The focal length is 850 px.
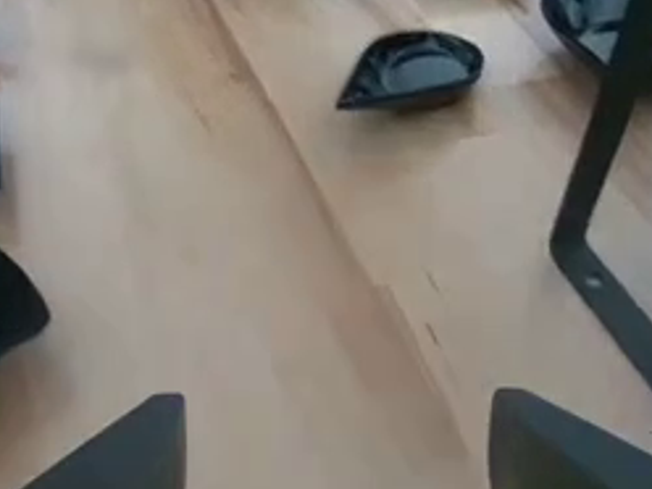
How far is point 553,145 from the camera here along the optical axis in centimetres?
36.5

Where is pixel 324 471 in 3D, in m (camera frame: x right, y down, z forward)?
(-0.001, 0.068, 0.254)

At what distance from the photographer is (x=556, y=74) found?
40.0 centimetres

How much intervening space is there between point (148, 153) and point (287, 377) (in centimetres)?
12.7

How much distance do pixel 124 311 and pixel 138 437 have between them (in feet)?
0.70

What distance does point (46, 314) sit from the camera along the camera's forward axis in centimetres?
26.3

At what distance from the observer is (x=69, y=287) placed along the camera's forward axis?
0.30 metres

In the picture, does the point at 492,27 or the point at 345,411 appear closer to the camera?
the point at 345,411

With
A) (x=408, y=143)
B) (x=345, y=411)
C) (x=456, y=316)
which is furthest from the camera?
(x=408, y=143)

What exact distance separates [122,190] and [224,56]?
100 mm

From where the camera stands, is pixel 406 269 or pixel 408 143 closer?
pixel 406 269

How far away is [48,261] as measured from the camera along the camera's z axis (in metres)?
0.31

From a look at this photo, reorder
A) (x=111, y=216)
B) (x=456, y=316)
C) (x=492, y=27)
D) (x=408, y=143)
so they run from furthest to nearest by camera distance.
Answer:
(x=492, y=27), (x=408, y=143), (x=111, y=216), (x=456, y=316)

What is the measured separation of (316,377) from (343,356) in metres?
0.01

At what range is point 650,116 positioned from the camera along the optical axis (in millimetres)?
381

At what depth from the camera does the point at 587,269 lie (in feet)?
1.03

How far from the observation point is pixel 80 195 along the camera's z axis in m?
0.33

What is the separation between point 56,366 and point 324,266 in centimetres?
10.1

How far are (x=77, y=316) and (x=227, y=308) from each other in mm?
52

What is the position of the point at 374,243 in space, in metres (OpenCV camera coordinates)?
(0.017, 0.000, 0.322)

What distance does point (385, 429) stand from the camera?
26.5 centimetres

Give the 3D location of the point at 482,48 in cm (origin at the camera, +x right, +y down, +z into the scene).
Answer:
(7.3, -9.2, 41.4)
